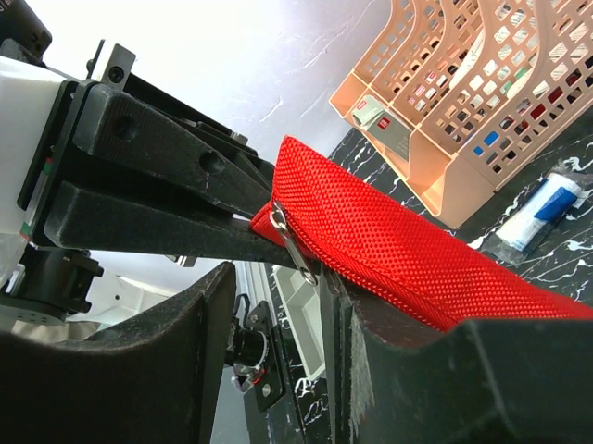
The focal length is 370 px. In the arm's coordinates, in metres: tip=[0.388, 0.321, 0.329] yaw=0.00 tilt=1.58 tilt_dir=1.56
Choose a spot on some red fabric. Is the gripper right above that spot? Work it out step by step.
Red fabric: at (369, 238)
Going straight down, the gripper lands at: (563, 395)
Offset right in the picture ≈ 0.049 m (as if seen from straight overhead; perspective puts the point's pixel left of the landing spot)
Offset up in the picture ≈ -0.017 m (as if seen from straight overhead; perspective puts the point's pixel above the landing spot)
Picture right, in the arm's axes = (cos(yaw), sin(yaw)) = (cos(0.00), sin(0.00)) = (1.000, 0.000)
Picture up, in the arm's axes = (-sin(yaw), cos(yaw)) = (0.000, 1.000)
Move = offset right * picture right + offset up * picture up = 0.049 * (1.000, 0.000) + (-0.017) * (0.000, 1.000) = (0.049, -0.017) m
New position = tip + move = (0.388, 0.321) + (0.049, -0.017) = (0.437, 0.304) m
Length of the move = sqrt(0.049^2 + (-0.017)^2) = 0.052 m
Lined up (within 0.02 m)? 0.052 >= 0.02, so no
